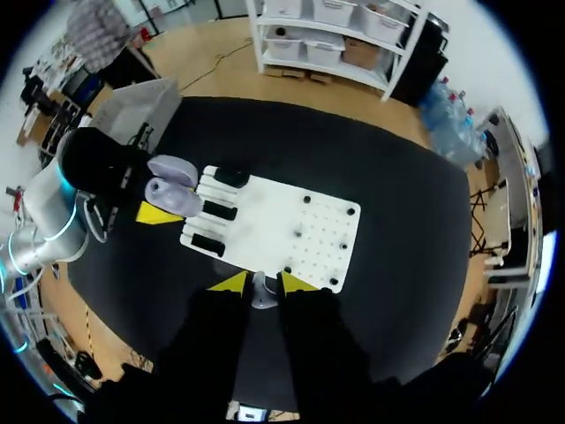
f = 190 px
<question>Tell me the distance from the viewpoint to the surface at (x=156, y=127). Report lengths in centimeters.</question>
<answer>~34.6 centimeters.</answer>
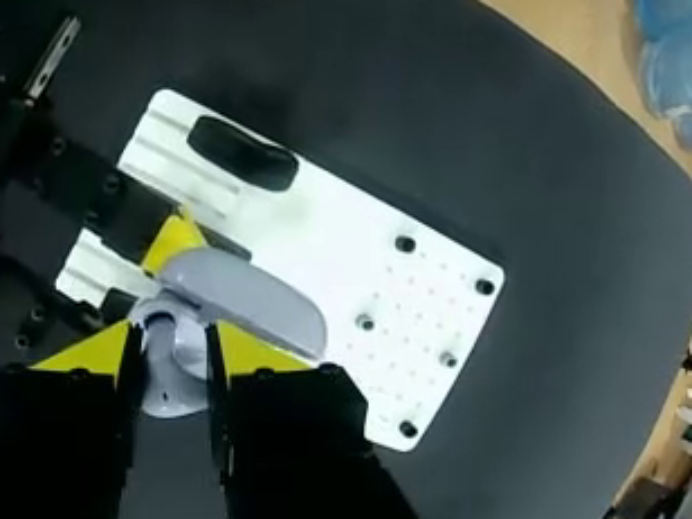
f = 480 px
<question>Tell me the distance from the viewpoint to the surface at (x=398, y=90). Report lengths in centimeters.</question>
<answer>~33.6 centimeters.</answer>
